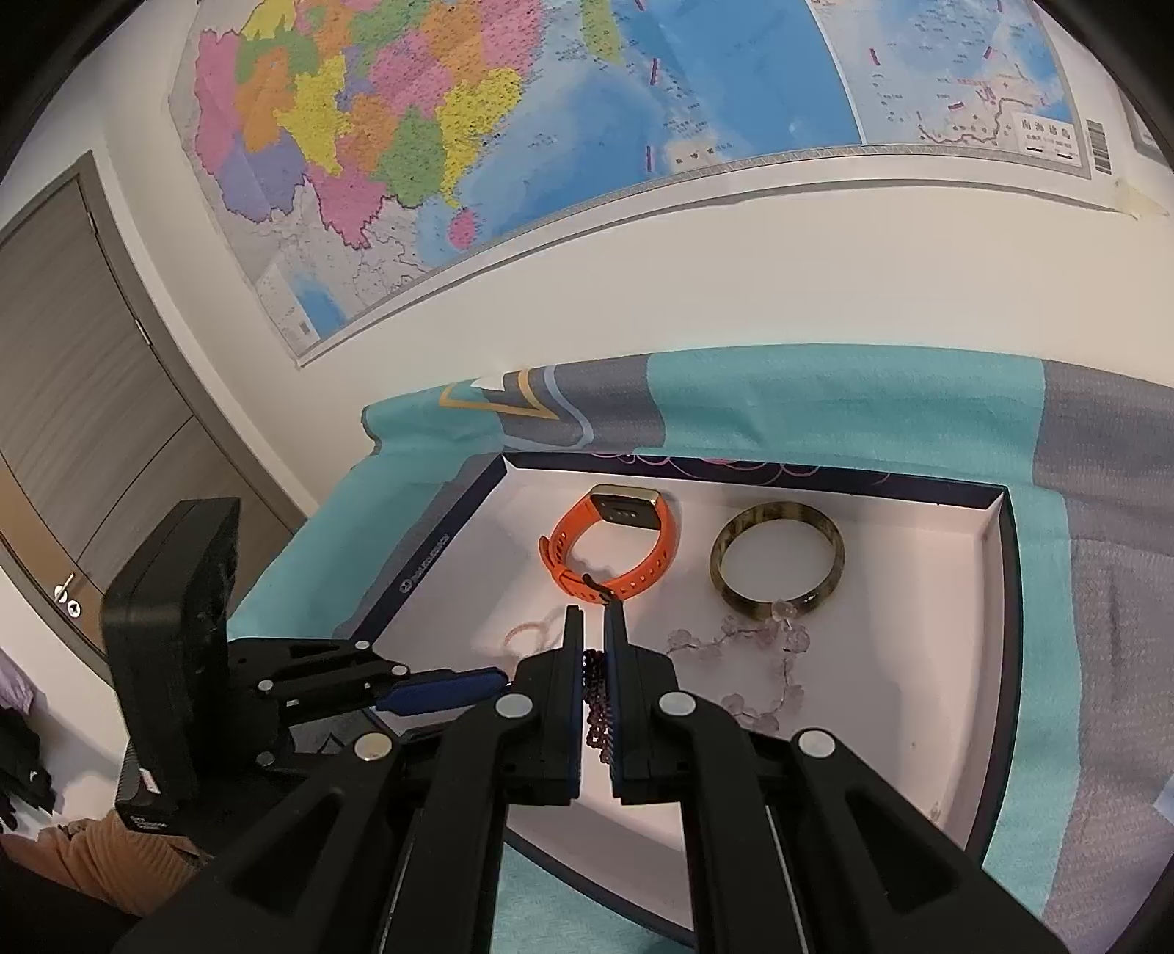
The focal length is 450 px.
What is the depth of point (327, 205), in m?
0.319
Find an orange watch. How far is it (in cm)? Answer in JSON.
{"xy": [617, 505], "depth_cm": 23.9}
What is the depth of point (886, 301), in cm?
18.6
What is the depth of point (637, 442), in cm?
33.2
